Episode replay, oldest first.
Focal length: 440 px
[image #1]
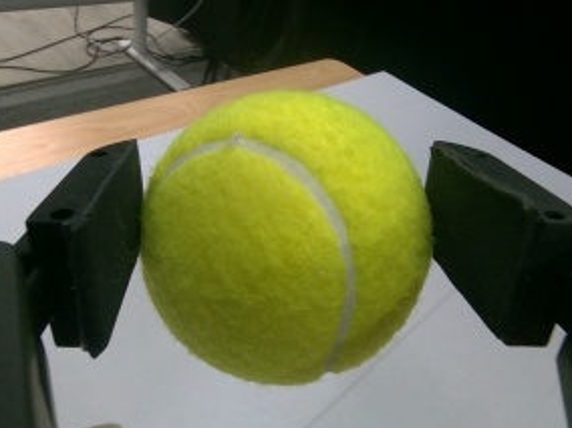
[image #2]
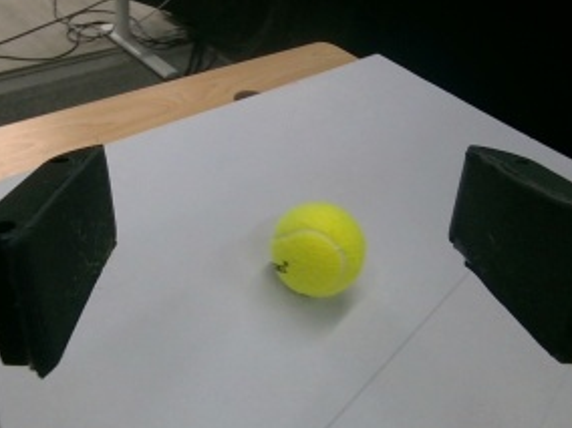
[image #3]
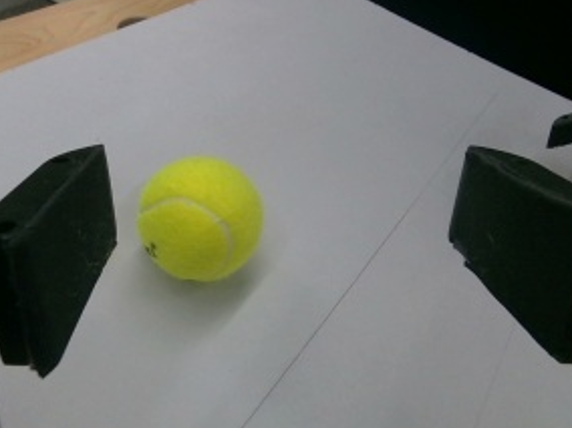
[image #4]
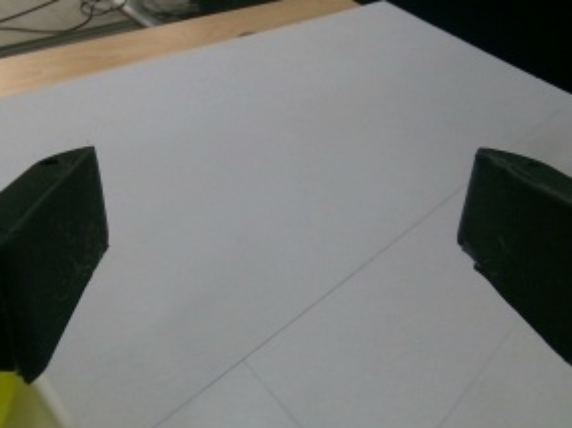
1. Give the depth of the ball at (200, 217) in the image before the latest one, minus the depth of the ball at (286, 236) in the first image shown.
12.0 cm
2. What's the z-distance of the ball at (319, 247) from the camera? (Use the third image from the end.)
About 28.5 cm
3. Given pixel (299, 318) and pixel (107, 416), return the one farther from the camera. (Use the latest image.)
Pixel (299, 318)
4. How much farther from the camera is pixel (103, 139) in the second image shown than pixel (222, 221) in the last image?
13.1 cm
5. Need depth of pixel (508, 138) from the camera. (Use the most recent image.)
About 47.1 cm
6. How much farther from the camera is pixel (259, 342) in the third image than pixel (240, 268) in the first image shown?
14.3 cm
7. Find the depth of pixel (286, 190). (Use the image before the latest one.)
About 30.6 cm
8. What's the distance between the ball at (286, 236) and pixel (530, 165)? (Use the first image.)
About 58.5 cm
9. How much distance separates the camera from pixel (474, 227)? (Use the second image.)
About 9.6 cm
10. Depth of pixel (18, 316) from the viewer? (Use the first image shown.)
About 5.8 cm
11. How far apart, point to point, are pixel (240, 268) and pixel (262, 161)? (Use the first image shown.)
About 2.2 cm
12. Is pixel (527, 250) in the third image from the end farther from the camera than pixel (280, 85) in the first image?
No
